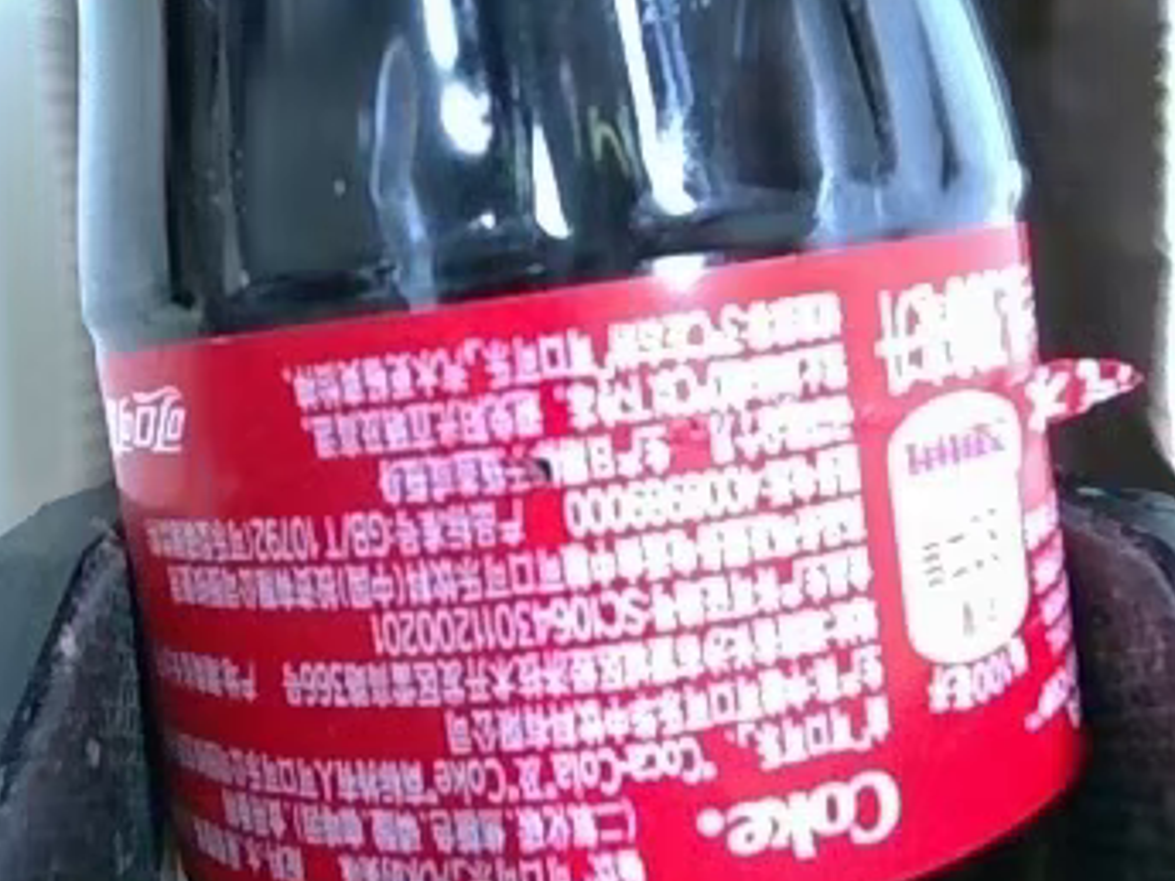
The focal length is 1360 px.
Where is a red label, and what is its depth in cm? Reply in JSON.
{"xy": [613, 609], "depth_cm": 6.3}
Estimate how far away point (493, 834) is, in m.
0.066
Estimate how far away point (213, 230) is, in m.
0.072
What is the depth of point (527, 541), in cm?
6.3
